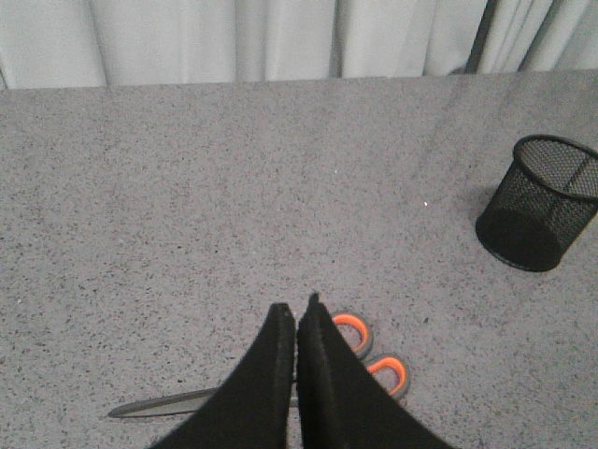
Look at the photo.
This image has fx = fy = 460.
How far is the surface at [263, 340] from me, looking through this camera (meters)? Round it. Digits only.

0.09

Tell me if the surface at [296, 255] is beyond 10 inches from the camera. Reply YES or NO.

YES

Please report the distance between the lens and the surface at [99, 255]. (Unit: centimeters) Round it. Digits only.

37

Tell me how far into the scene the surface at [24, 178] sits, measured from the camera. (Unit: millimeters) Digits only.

420

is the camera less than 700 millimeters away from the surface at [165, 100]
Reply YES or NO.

YES

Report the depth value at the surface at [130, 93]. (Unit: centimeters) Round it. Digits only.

54

